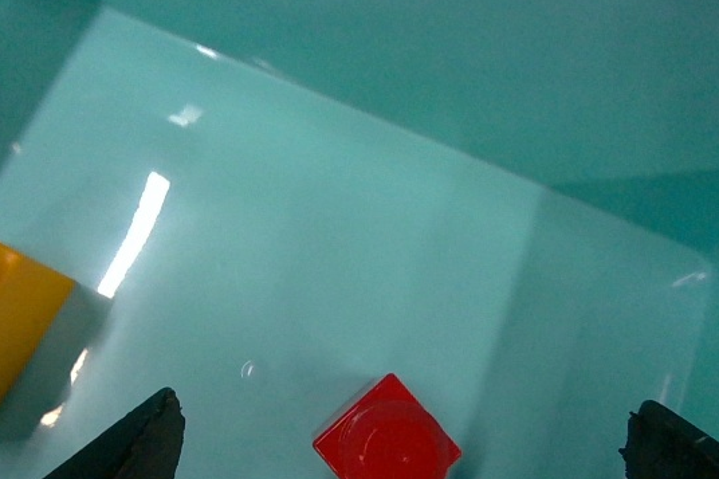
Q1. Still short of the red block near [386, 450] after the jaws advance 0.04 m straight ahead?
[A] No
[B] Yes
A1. A

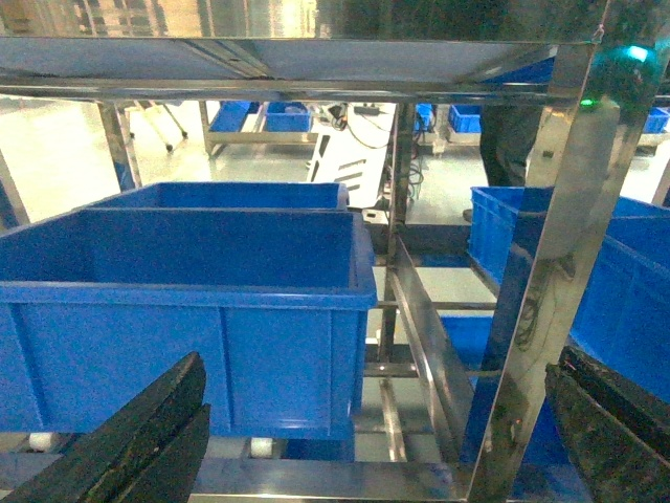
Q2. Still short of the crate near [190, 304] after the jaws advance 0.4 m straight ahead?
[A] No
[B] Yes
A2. A

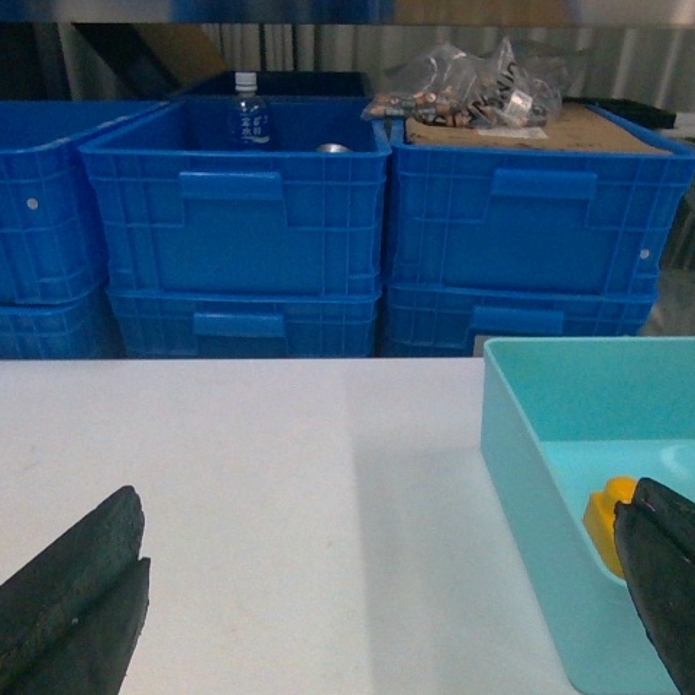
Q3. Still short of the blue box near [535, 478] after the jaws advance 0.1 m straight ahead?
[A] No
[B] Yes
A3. B

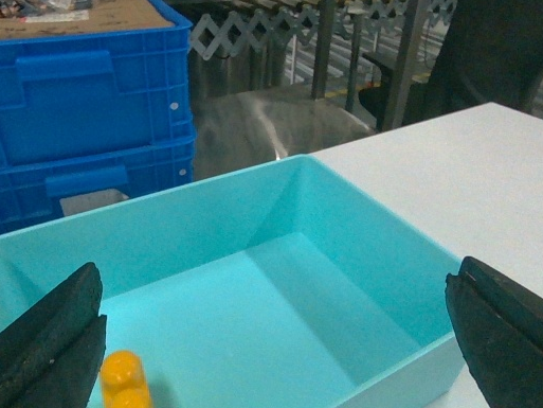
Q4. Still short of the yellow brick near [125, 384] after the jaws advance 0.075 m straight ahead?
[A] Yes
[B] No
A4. A

